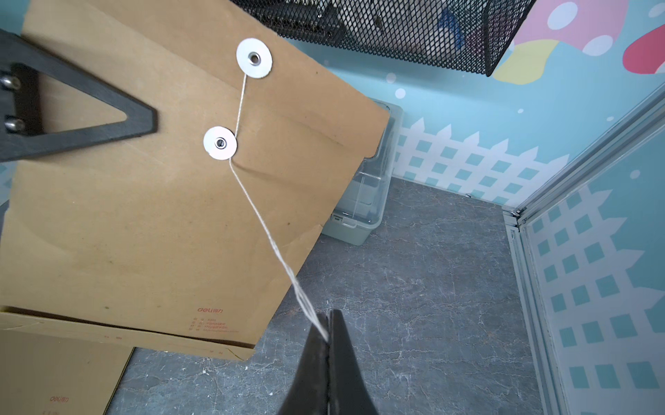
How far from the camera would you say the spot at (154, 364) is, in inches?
14.5 in
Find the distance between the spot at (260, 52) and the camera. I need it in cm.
16.6 cm
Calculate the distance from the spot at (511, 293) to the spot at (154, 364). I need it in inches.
26.0 in
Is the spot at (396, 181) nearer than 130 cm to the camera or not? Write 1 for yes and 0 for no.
1
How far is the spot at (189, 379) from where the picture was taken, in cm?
36.1 cm
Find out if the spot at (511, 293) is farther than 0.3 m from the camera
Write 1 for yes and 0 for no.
1
